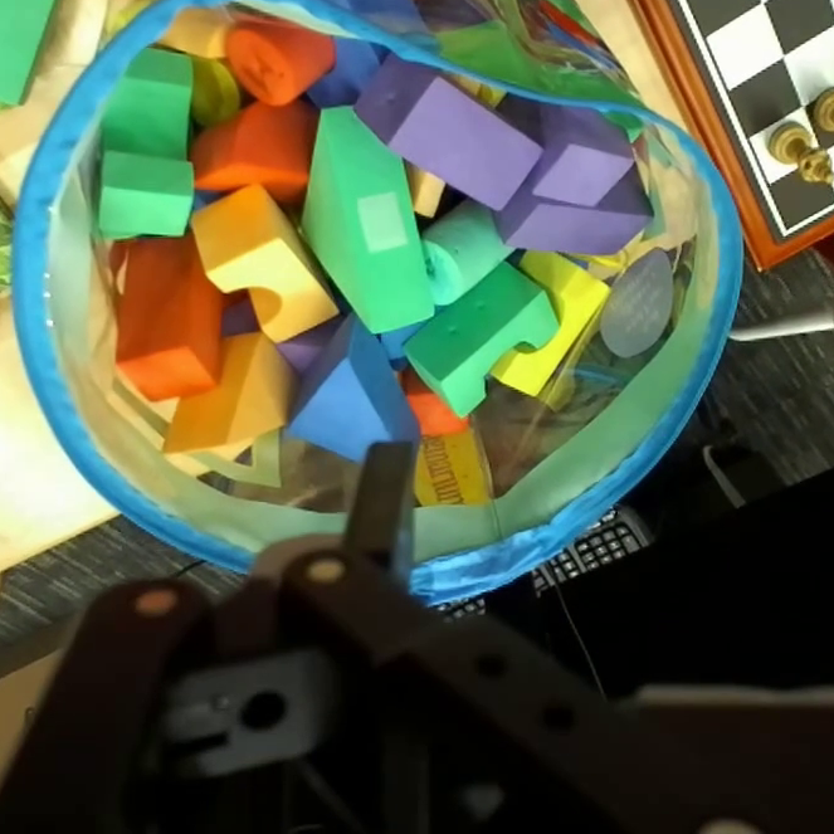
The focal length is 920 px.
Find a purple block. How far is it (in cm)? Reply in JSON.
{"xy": [433, 125], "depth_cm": 39.0}
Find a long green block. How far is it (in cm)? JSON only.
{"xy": [501, 320], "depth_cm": 47.6}
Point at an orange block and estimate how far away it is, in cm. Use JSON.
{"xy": [254, 150], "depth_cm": 40.9}
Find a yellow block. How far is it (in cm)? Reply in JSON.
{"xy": [249, 244], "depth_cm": 41.6}
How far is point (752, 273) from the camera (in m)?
1.757
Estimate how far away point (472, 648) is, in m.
0.093
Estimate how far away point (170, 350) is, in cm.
42.6
